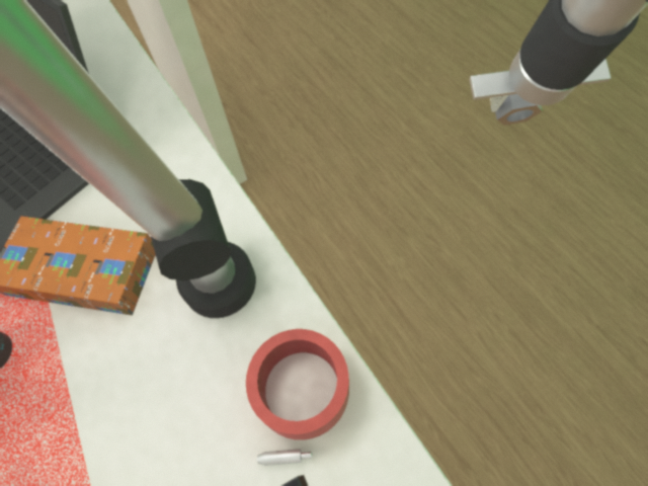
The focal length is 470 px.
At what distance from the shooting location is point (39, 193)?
61.7cm

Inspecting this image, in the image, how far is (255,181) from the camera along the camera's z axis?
165.8 centimetres

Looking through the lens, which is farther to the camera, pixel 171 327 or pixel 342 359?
pixel 171 327

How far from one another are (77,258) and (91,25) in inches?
18.67

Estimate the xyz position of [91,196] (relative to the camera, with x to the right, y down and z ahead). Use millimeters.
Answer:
(-306, -61, 625)

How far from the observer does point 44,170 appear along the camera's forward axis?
63.4 cm

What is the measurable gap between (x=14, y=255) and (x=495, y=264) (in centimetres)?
127.0

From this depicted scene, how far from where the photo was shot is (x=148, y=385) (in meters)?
0.502

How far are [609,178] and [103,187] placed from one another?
66.11 inches

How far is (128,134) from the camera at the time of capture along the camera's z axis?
1.031ft

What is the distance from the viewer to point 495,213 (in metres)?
1.543

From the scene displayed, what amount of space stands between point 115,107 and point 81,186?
1.201 ft

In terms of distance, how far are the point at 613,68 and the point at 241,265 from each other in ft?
6.228

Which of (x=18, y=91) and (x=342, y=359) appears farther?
(x=342, y=359)

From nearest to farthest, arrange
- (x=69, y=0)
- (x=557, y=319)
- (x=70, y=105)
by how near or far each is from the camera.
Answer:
(x=70, y=105), (x=69, y=0), (x=557, y=319)

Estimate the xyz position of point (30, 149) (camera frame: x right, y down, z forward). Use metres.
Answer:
(-0.404, -0.129, 0.653)

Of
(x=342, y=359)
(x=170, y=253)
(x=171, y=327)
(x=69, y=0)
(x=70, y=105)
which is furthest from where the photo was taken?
(x=69, y=0)

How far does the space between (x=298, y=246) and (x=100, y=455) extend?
3.548ft

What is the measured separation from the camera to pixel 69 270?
0.530 metres

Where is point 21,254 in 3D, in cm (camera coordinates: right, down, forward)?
(-34.7, 1.3, 54.4)

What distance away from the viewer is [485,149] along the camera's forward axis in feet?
5.475

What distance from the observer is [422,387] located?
1295mm
